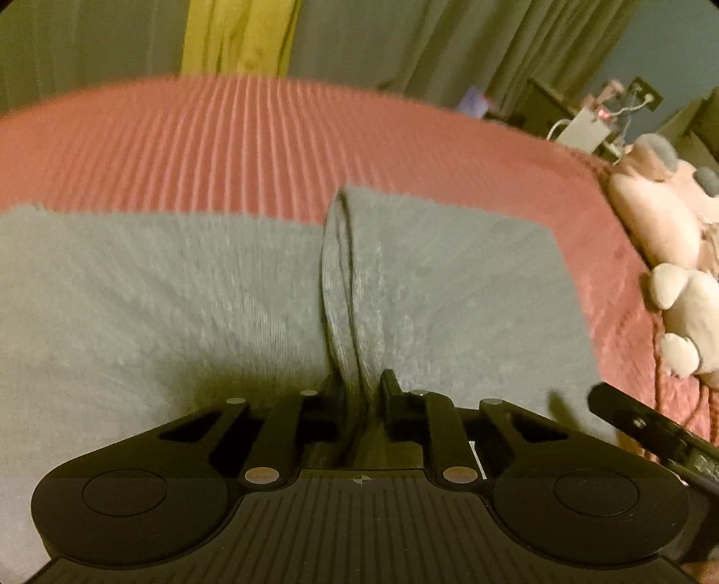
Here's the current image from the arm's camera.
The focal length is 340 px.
farther one between the surface at x=364, y=129 and the red ribbed bedspread at pixel x=225, y=135: the surface at x=364, y=129
